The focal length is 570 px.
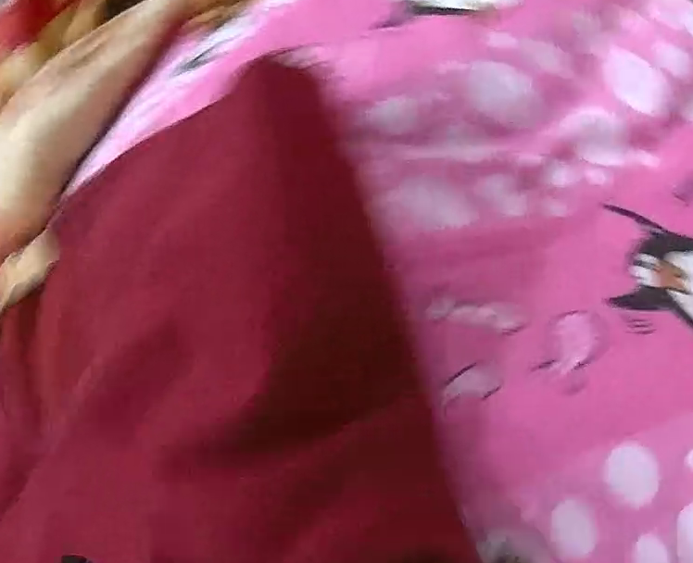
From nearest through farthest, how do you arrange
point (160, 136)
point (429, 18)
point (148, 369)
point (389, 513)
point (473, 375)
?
1. point (389, 513)
2. point (473, 375)
3. point (148, 369)
4. point (429, 18)
5. point (160, 136)

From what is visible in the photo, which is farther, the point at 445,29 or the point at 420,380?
the point at 445,29

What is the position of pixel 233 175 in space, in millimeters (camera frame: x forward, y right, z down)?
(171, -33, -33)

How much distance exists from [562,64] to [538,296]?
8.1 centimetres

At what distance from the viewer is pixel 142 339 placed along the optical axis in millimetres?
169

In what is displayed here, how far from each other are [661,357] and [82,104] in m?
0.311

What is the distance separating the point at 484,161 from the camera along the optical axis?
17.7cm

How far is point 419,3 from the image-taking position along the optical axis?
19.1 centimetres

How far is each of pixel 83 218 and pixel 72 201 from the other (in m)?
0.017

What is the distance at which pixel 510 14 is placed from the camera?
0.561ft

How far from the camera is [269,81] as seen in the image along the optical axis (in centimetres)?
18.9

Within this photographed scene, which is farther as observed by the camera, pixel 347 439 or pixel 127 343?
pixel 127 343

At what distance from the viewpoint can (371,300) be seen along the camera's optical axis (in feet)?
0.481

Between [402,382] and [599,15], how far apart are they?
0.452 ft

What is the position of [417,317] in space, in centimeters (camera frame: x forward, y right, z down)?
(14.9, 1.9, 0.9)

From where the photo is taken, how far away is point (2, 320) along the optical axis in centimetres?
26.4

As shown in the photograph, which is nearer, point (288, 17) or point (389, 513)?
point (389, 513)

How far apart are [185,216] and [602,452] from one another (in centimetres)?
13.8

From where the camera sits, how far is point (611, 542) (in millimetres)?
107

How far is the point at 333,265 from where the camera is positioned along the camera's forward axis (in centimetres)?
14.8

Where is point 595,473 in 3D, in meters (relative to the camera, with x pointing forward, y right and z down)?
(0.114, 0.057, 0.038)

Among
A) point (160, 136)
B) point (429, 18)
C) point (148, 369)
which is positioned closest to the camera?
point (148, 369)

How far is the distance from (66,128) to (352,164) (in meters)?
0.210
